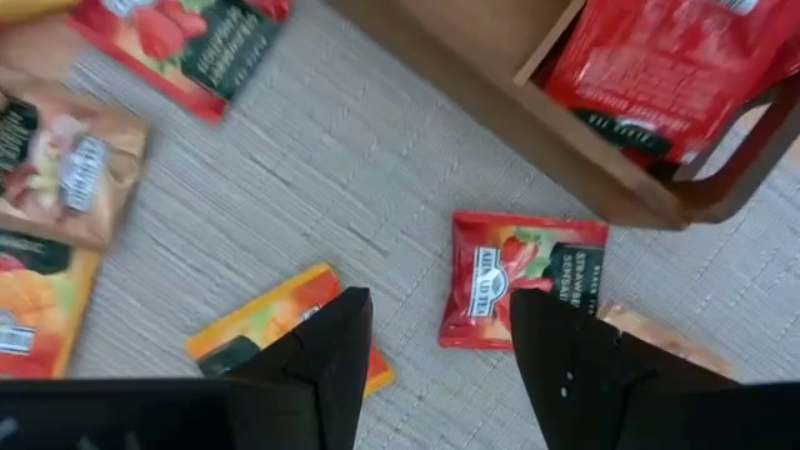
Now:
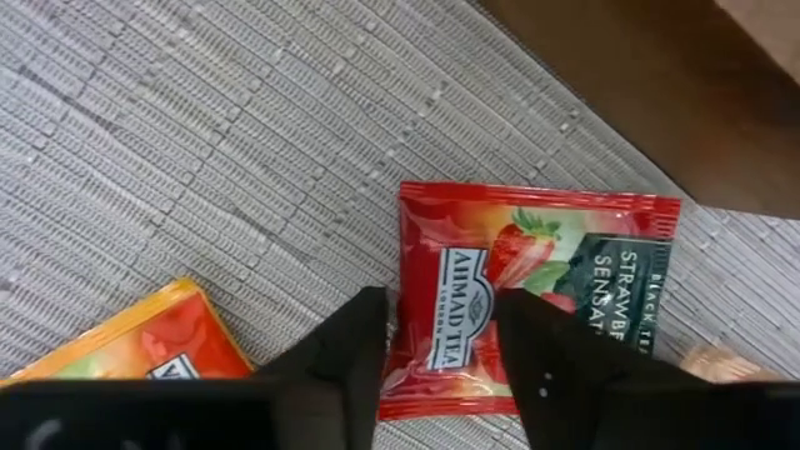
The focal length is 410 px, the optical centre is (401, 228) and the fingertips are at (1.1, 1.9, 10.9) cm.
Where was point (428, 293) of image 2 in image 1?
[468, 272]
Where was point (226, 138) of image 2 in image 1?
[346, 189]
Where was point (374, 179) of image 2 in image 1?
[422, 210]
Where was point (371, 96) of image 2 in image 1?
[421, 167]
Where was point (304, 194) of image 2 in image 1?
[385, 218]
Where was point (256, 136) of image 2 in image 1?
[361, 188]
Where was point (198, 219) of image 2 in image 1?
[329, 232]
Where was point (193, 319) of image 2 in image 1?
[325, 284]
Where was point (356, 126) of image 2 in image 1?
[413, 182]
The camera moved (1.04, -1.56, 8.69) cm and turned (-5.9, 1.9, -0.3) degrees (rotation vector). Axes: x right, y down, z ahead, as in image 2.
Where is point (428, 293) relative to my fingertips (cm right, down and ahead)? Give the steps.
Same point in image 1: (468, 272)
Lens distortion: small
Corrected for the turn = (468, 272) rotated by (5.9, -1.9, 0.3) degrees = (454, 230)
Parallax in y = 230 - 293 = -63 px
Pixels from centre = 230 - 228 = 2 px
Depth = (focal length × move down - pixels from centre × move ahead) / parallax = (410 × (-1.56) - 2 × 8.69) / (-63) = (-639.6 - 17.38) / (-63) = -656.98 / (-63) = 10.4 cm
Right of the camera = (x - centre x) × depth / focal length = (428 - 401) × 10.4 / 410 = 0.7 cm
Down from the camera = (y - centre y) × depth / focal length = (293 - 228) × 10.4 / 410 = 1.6 cm
From the fingertips = (right, down, depth) - fingertips = (0.7, 1.6, 10.4) - (1.1, 1.9, 10.9) = (-0.4, -0.3, -0.5) cm
Would closing now pinch that exact spot? yes
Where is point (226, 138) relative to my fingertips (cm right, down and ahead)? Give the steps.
Same point in image 1: (346, 189)
Lens distortion: small
Corrected for the turn = (346, 189) rotated by (5.9, -1.9, 0.3) degrees = (331, 145)
Parallax in x = 331 - 226 = 105 px
Pixels from centre = 331 - 401 = -70 px
Depth = (focal length × move right - pixels from centre × move ahead) / parallax = (410 × 1.04 - (-70) × 8.69) / 105 = (426.4 - (-608.3)) / 105 = 1034.7 / 105 = 9.9 cm
Right of the camera = (x - centre x) × depth / focal length = (226 - 401) × 9.9 / 410 = -4.2 cm
Down from the camera = (y - centre y) × depth / focal length = (138 - 228) × 9.9 / 410 = -2.2 cm
From the fingertips = (right, down, depth) - fingertips = (-4.2, -2.2, 9.9) - (1.1, 1.9, 10.9) = (-5.3, -4.1, -1.0) cm
Would closing now pinch that exact spot? no
